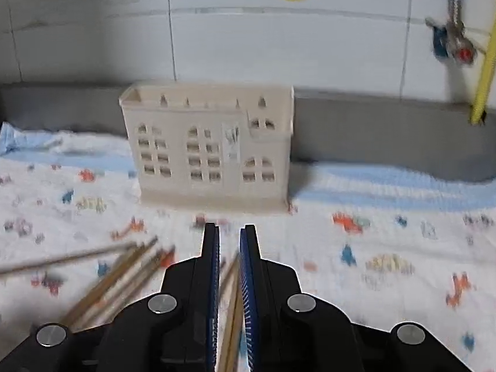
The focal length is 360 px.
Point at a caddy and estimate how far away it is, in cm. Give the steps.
Pixel: (209, 152)
Opposite edges: (129, 143), (291, 149)
Size in pixels = √((291 - 129)² + (149 - 143)²) = 162 px
Real size ≈ 18.9 cm
Distance = focal length × real size / size in pixels = 360 × 18.9 / 162 = 42.0 cm
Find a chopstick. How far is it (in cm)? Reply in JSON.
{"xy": [228, 342], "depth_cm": 27.6}
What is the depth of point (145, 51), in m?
0.52
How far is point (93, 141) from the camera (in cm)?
56.3
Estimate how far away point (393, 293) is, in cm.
30.7
